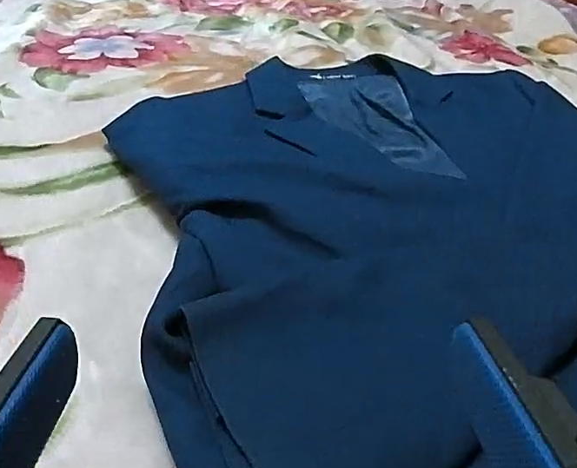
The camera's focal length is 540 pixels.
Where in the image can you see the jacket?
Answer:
(363,264)
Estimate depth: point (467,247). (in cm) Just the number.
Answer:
28.4
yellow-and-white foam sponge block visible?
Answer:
no
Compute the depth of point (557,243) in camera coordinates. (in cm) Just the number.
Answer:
29.3
